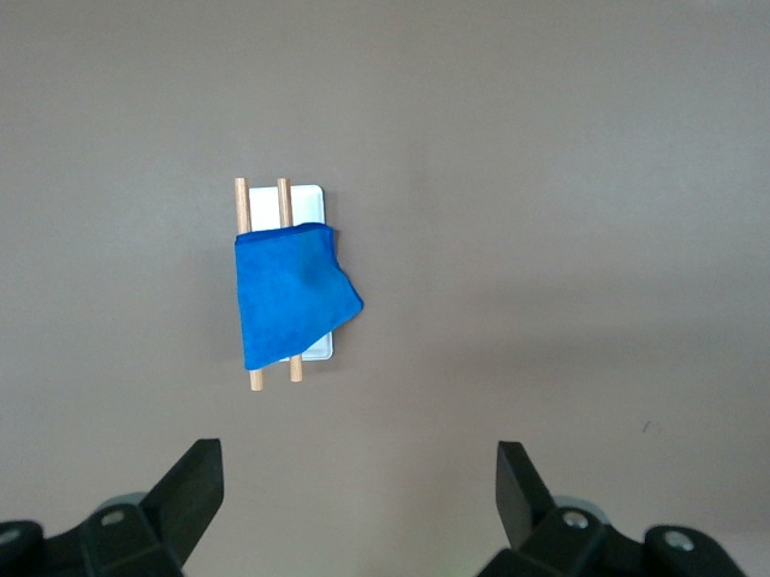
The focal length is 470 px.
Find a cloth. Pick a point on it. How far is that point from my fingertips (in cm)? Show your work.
Where the fingertips would meet: pixel (359, 469), depth: about 16.4 cm
Cloth: pixel (297, 295), depth: about 53.9 cm
Forward = object depth - fingertip depth = 53.9 - 16.4 = 37.5 cm
Right of the fingertips: about -9.5 cm
Down from the fingertips: about -6.1 cm
Total distance = sqrt(forward^2 + right^2 + down^2) = sqrt(37.5^2 + (-9.5)^2 + (-6.1)^2) = 39.2 cm
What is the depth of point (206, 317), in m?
0.653
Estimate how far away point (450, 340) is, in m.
0.653
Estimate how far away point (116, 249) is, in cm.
64.4
